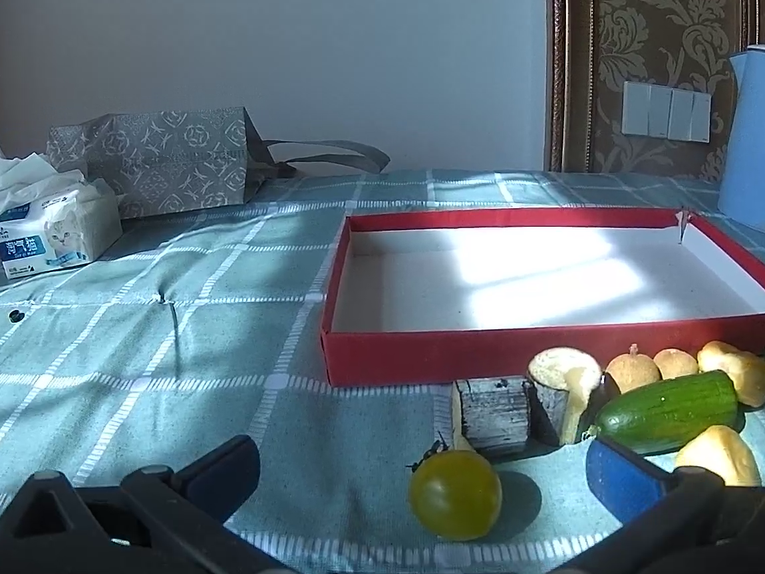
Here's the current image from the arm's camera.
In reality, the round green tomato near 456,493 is 3.4 centimeters wide.
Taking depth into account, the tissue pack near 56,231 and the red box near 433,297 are 39.4 centimeters apart.
